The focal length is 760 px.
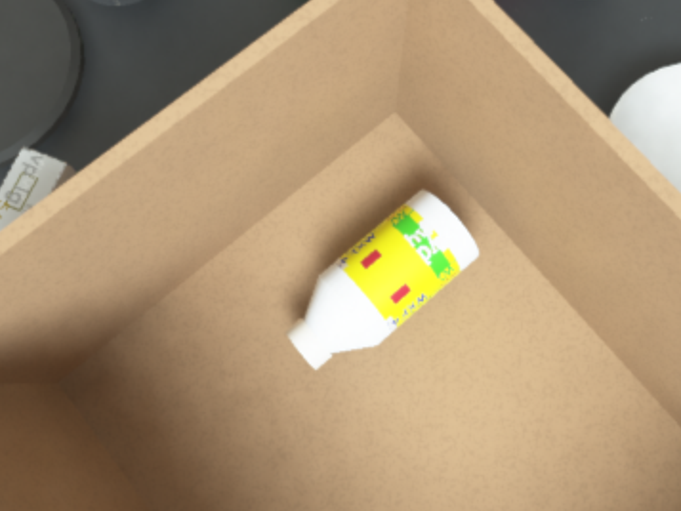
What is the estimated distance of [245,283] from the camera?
515 millimetres

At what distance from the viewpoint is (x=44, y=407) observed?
46.3 cm

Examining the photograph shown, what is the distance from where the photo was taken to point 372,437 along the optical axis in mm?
497

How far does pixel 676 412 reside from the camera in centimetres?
47.8

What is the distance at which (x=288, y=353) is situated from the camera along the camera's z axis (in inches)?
19.97

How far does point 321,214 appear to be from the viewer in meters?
0.520

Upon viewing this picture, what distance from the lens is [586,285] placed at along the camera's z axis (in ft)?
1.469

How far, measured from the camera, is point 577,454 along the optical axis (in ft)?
1.612
